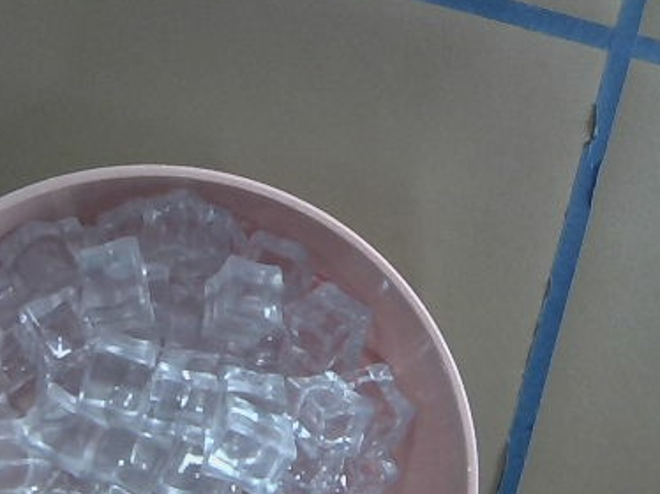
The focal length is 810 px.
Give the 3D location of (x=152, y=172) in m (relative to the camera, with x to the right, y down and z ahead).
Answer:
(-0.053, -0.022, 0.239)

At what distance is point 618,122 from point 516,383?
122mm

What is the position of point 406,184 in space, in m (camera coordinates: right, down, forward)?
(0.033, -0.027, 0.350)

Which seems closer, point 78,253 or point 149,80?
point 78,253

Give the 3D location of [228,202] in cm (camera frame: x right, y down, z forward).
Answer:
(-3.3, -1.4, 26.0)

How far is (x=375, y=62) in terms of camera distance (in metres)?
0.343

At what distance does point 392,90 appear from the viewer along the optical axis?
1.132ft

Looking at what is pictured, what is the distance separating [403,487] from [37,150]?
0.638 ft

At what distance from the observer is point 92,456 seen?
0.276 m

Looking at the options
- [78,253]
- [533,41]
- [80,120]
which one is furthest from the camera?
[533,41]

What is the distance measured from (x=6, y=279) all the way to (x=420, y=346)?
0.463 ft

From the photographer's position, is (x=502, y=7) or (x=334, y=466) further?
(x=502, y=7)

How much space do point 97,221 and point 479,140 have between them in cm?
16.8

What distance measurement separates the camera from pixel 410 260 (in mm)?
354

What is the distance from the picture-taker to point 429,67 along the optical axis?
0.346 metres

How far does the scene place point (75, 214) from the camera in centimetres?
26.8

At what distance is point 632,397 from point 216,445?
196 millimetres

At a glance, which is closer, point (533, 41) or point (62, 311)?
point (62, 311)

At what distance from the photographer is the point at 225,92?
335mm

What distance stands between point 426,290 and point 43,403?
0.544ft

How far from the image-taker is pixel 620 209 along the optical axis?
0.365m

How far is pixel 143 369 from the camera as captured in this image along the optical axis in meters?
0.273

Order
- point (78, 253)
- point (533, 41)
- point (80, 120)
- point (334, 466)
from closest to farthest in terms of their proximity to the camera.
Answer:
point (78, 253) → point (334, 466) → point (80, 120) → point (533, 41)
